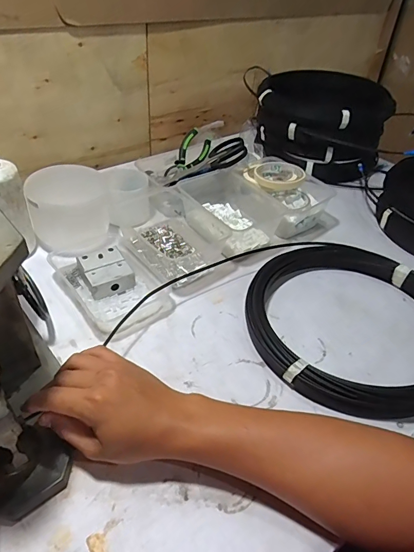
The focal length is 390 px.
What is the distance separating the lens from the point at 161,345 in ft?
1.644

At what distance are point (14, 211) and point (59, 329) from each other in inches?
7.25

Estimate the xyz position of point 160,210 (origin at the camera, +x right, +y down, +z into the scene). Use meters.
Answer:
(-0.086, -0.121, 0.728)

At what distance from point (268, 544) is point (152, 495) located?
0.110m

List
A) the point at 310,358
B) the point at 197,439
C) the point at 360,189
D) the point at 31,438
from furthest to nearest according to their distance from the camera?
1. the point at 360,189
2. the point at 310,358
3. the point at 31,438
4. the point at 197,439

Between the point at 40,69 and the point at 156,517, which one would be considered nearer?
the point at 156,517

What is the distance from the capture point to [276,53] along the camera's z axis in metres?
1.148

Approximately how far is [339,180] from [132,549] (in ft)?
2.534

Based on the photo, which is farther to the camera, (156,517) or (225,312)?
(225,312)

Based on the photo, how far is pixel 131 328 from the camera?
0.526 metres

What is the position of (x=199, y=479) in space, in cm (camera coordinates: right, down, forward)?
(-0.8, 19.5, 37.6)

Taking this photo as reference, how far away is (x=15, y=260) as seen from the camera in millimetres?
277

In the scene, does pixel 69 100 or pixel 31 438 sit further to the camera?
pixel 69 100

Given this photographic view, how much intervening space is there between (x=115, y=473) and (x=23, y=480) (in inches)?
3.19

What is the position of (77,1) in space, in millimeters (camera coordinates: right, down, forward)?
(-245, -520, 744)

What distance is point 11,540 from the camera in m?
0.332

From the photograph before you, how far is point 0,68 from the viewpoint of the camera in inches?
28.89

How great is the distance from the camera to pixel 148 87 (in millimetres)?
953

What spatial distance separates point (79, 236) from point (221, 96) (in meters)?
0.686

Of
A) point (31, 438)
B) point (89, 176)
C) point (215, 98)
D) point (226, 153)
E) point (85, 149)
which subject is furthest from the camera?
point (215, 98)

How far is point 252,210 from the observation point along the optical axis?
73.4 centimetres

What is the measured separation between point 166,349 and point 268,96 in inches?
23.69

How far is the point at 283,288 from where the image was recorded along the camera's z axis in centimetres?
59.4
